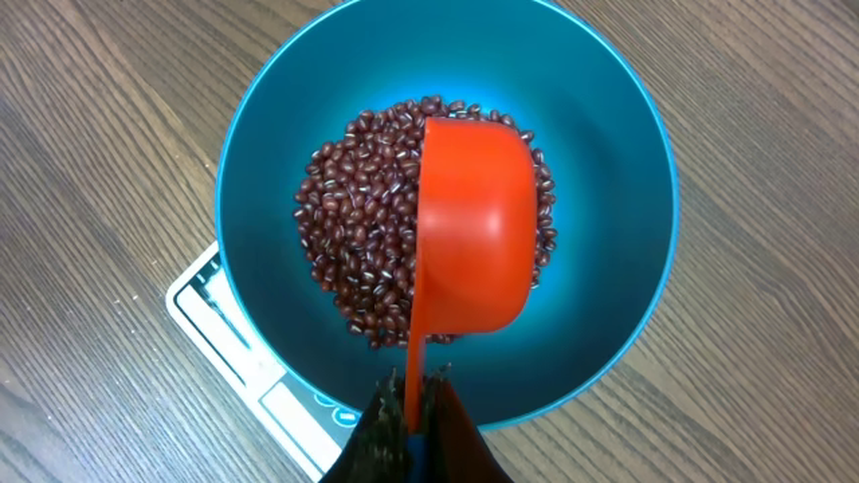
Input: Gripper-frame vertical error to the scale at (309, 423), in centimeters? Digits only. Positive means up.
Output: -11.1
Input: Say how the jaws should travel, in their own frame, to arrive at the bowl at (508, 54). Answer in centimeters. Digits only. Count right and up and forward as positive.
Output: (3.4, 6.6, 13.0)
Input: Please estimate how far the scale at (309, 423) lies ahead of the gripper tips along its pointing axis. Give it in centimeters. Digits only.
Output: 9.5
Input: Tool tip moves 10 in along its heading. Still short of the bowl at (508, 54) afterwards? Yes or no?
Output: no
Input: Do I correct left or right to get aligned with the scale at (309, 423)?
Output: left
